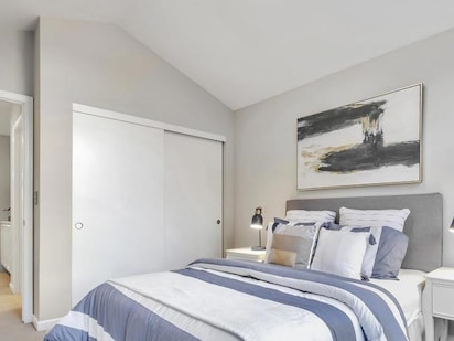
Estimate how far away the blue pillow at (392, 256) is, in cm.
242.0
